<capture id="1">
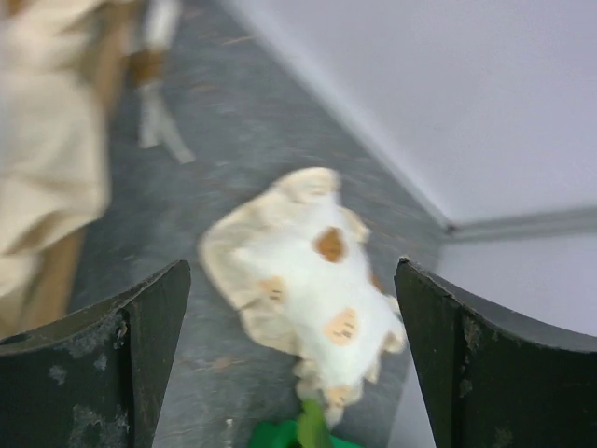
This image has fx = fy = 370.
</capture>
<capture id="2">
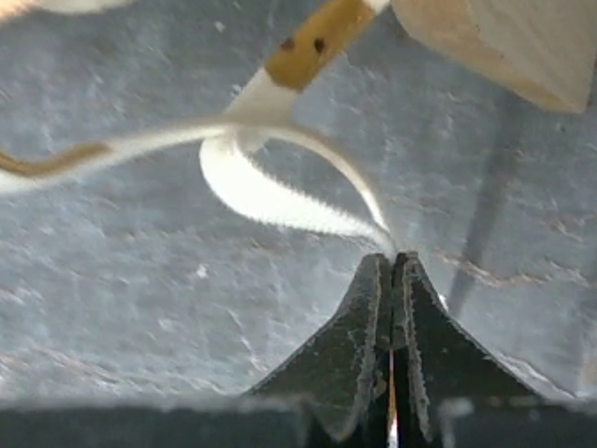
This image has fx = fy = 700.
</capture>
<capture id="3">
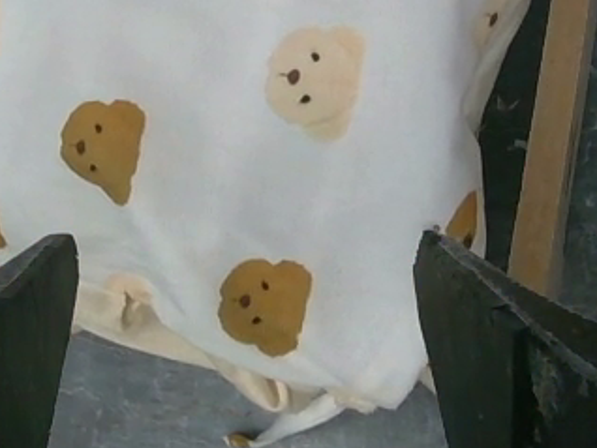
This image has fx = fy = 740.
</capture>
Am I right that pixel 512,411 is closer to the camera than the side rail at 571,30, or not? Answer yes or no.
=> Yes.
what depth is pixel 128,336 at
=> 0.332 meters.
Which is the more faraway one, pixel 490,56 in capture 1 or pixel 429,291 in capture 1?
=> Pixel 490,56 in capture 1.
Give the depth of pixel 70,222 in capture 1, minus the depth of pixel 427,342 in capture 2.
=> 0.080 meters.
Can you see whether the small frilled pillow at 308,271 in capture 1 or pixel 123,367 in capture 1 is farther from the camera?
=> The small frilled pillow at 308,271 in capture 1.
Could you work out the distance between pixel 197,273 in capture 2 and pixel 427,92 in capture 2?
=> 0.118 meters.
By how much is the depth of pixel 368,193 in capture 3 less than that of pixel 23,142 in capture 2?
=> 0.077 meters.
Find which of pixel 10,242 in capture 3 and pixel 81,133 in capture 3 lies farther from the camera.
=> Pixel 10,242 in capture 3.
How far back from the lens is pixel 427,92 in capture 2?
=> 0.233 meters.
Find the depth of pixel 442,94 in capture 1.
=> 0.437 meters.
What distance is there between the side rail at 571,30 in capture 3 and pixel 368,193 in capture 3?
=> 0.089 meters.
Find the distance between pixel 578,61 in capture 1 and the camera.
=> 0.348 meters.
